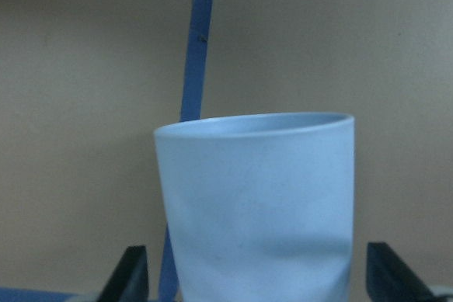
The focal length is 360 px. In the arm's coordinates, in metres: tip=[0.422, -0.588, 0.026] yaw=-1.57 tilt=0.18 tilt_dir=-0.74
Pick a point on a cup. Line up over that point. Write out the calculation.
Cup: at (258, 187)
Going straight down, the gripper lands at: (254, 253)
Offset right in the picture ≈ -0.005 m
Offset up in the picture ≈ 0.035 m
Picture right, in the arm's axes = (cos(yaw), sin(yaw)) = (cos(-1.57), sin(-1.57)) = (0.001, -1.000)
Picture up, in the arm's axes = (-sin(yaw), cos(yaw)) = (1.000, 0.001)
Move = offset right · picture right + offset up · picture up = -0.005 · (0.001, -1.000) + 0.035 · (1.000, 0.001) = (0.035, 0.005) m
New position = tip + move = (0.422, -0.588) + (0.035, 0.005) = (0.457, -0.583) m
Distance to move = √(0.035² + 0.005²) = 0.035 m
Lined up before moving (within 0.02 m)? 0.035 ≥ 0.02, so no
